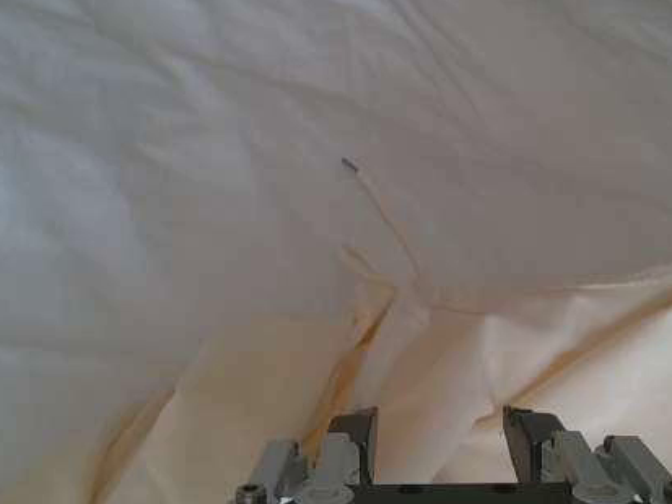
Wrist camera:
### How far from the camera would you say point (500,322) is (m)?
0.276 m

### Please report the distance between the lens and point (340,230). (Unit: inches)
14.4 in

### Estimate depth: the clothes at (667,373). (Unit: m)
0.269 m

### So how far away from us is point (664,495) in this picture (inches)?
4.7 in

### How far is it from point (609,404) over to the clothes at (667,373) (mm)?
30 mm

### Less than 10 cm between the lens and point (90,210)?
No

